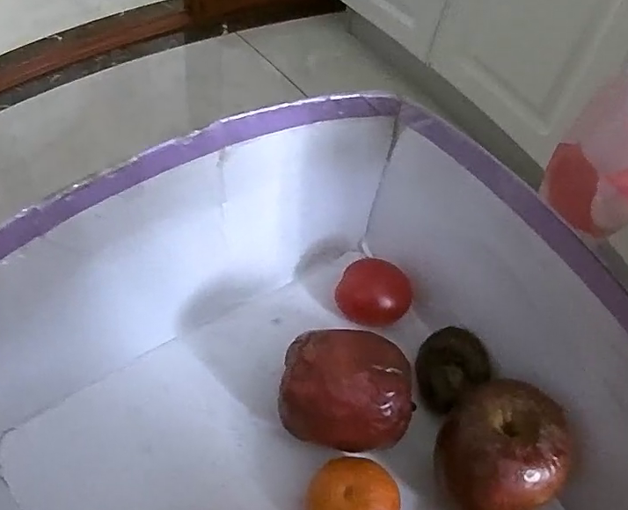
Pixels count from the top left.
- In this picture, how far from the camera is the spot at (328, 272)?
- 0.309 metres
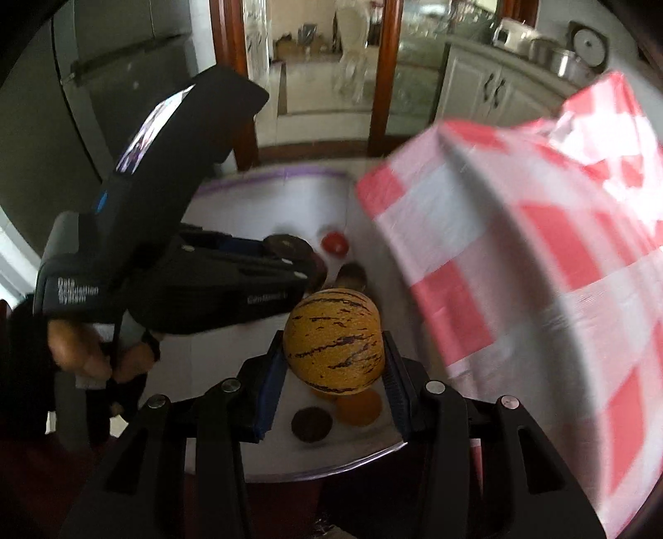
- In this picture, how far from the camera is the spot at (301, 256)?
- 0.206 metres
